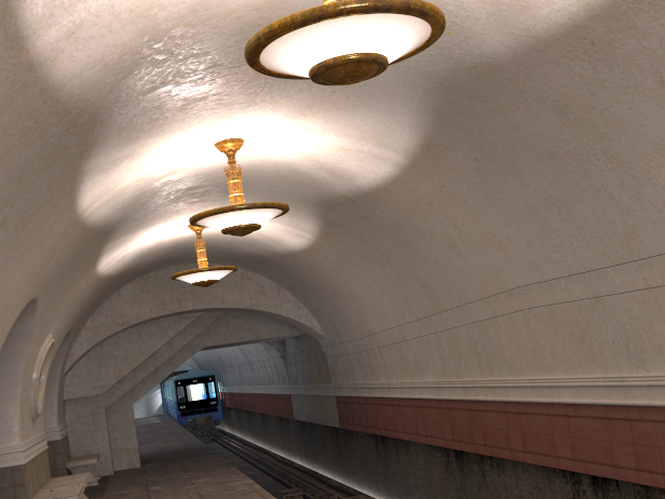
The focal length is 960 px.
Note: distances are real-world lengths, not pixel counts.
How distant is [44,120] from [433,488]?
10.0 metres

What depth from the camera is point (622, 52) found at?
6.01 m

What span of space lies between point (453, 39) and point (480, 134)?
4.90 ft

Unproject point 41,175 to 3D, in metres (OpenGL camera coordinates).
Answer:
(-2.15, 0.55, -7.01)

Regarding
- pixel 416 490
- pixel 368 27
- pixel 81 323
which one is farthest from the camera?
pixel 81 323

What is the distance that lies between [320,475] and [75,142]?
56.6 feet

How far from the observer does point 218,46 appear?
673 centimetres

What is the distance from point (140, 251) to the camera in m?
15.1

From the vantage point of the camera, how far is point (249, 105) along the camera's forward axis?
332 inches

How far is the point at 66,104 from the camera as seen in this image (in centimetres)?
610

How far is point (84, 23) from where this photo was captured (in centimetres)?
512

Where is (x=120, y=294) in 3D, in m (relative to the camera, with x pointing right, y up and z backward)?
(-4.16, -0.88, -18.54)

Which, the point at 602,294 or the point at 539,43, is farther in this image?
the point at 602,294

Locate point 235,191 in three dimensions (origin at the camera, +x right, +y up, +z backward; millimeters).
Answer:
(-959, 571, -9490)

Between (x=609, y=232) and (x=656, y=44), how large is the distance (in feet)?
7.46

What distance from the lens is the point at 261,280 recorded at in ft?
62.8

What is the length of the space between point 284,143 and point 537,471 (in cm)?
452

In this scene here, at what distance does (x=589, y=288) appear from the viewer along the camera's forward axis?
8.46 meters

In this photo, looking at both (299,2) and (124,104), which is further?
(124,104)

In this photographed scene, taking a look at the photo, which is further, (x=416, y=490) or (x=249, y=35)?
(x=416, y=490)

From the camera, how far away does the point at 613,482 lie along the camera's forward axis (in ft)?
29.2

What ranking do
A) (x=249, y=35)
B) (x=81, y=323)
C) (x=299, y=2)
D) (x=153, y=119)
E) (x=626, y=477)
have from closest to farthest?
(x=299, y=2) → (x=249, y=35) → (x=153, y=119) → (x=626, y=477) → (x=81, y=323)

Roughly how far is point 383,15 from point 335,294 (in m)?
12.1
